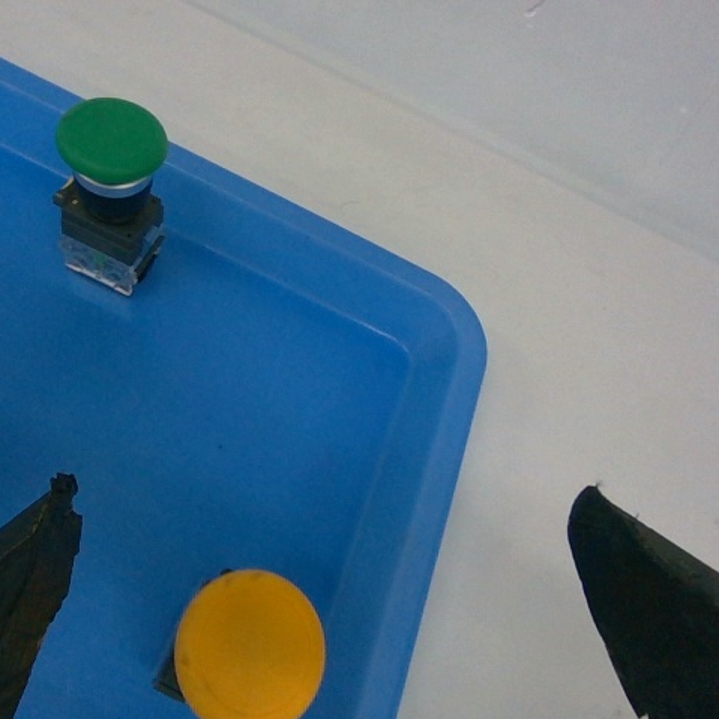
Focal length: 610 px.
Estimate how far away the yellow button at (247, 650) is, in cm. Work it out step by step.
Physical size ≈ 3.8 cm
Edge pixels: (179, 623), (322, 680)
Size in pixels = √((322 − 179)² + (680 − 623)²) = 154 px
Distance from the camera = focal length × physical size ÷ size in pixels = 610 × 3.8 ÷ 154 = 15.1 cm
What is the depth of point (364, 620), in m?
0.212
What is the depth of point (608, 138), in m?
0.373
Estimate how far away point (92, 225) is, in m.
0.232
